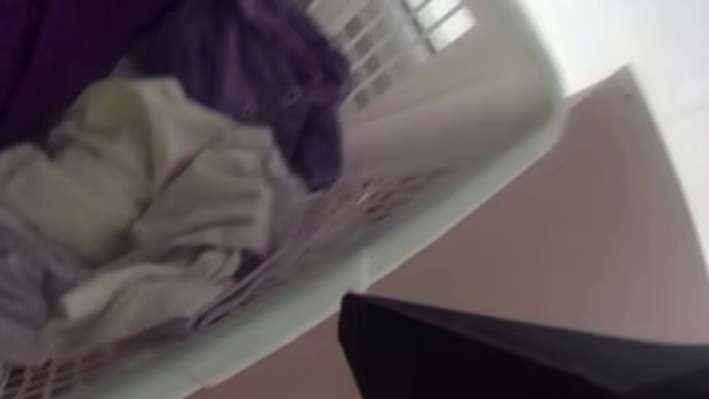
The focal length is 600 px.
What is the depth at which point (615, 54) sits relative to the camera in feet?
2.01

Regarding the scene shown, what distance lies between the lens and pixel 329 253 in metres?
0.37

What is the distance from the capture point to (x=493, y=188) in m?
0.40

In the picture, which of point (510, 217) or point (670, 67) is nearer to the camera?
point (510, 217)

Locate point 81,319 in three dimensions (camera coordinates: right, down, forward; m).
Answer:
(-0.165, 0.077, 0.336)

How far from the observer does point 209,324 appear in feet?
1.09

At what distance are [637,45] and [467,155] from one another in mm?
312

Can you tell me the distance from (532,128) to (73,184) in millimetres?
355

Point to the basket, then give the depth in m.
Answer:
(257,325), 0.313 m

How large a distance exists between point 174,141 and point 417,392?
1.336ft

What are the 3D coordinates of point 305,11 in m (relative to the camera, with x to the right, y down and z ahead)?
(-0.043, -0.186, 0.570)

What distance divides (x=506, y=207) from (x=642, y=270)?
16.4 centimetres

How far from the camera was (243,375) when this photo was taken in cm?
31.8

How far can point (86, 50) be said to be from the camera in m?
0.48

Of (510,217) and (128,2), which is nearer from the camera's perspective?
(510,217)

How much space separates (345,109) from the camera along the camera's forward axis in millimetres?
573

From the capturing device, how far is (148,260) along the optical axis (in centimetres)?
39.4

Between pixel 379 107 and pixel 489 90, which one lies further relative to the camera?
pixel 379 107
